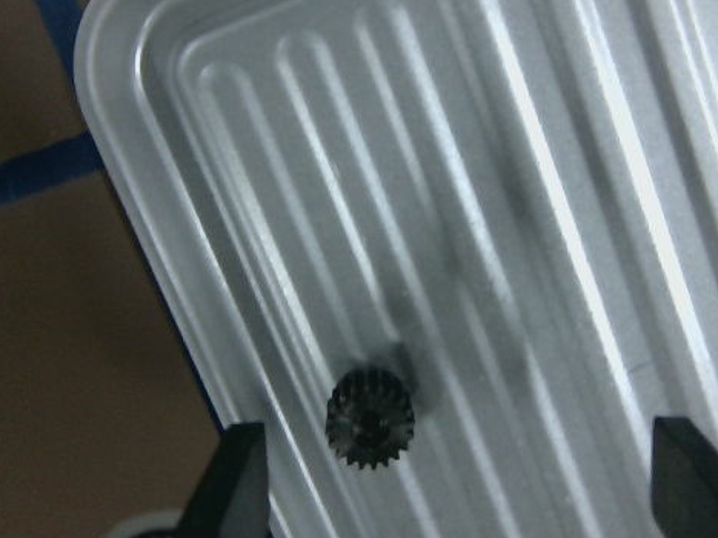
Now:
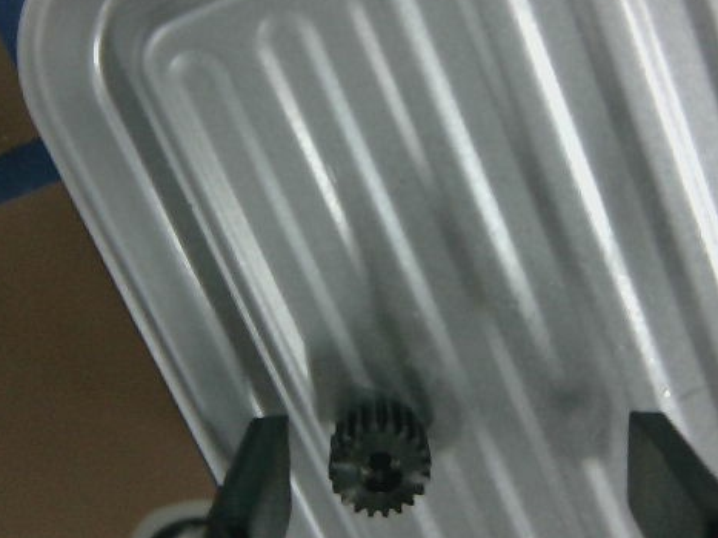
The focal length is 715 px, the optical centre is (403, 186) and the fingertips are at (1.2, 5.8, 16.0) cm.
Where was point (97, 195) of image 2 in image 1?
[134, 184]
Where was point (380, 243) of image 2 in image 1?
[375, 230]
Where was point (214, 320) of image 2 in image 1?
[229, 296]
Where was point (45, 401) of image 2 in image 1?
[76, 366]
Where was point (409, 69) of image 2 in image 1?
[404, 82]
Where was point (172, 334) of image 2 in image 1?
[194, 307]
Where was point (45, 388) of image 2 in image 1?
[77, 353]
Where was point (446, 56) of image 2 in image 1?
[436, 71]
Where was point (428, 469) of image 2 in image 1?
[411, 428]
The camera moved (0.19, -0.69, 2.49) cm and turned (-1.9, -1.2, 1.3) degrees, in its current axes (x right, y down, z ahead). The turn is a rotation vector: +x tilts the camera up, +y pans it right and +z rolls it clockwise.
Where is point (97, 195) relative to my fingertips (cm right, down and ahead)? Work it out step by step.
In image 1: (134, 184)
Lens distortion: small
With the camera's turn undone = (134, 184) rotated by (1.9, 1.2, -1.3) degrees = (151, 166)
Disparity in x = 151 − 97 = 54 px
Pixels from centre = 151 − 403 = -252 px
Depth = (focal length × move right − pixels from centre × move ahead) ÷ disparity = (715 × 0.19 − (-252) × 2.49) ÷ 54 = (135.85 − (-627.48)) ÷ 54 = 763.33 ÷ 54 = 14.1 cm
Right of the camera = (x − centre x) × depth ÷ focal length = (97 − 403) × 14.1 ÷ 715 = -6.0 cm
Down from the camera = (y − centre y) × depth ÷ focal length = (195 − 186) × 14.1 ÷ 715 = 0.2 cm
Offset = (right, down, depth) − fingertips = (-6.0, 0.2, 14.1) − (1.2, 5.8, 16.0) = (-7.2, -5.6, -1.9) cm
Would closing now pinch that exact spot? no
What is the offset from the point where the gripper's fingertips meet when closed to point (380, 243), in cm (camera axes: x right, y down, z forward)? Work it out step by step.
In image 1: (375, 230)
Lens distortion: small
With the camera's turn undone = (375, 230) rotated by (1.9, 1.2, -1.3) degrees = (391, 207)
Disparity in y = 207 − 243 = -36 px
Pixels from centre = 207 − 186 = 21 px
Depth = (focal length × move down − pixels from centre × move ahead) ÷ disparity = (715 × (-0.69) − 21 × 2.49) ÷ (-36) = (-493.35 − 52.29) ÷ (-36) = -545.64 ÷ (-36) = 15.2 cm
Right of the camera = (x − centre x) × depth ÷ focal length = (380 − 403) × 15.2 ÷ 715 = -0.5 cm
Down from the camera = (y − centre y) × depth ÷ focal length = (243 − 186) × 15.2 ÷ 715 = 1.2 cm
Offset = (right, down, depth) − fingertips = (-0.5, 1.2, 15.2) − (1.2, 5.8, 16.0) = (-1.7, -4.6, -0.8) cm
Would closing now pinch that exact spot? no
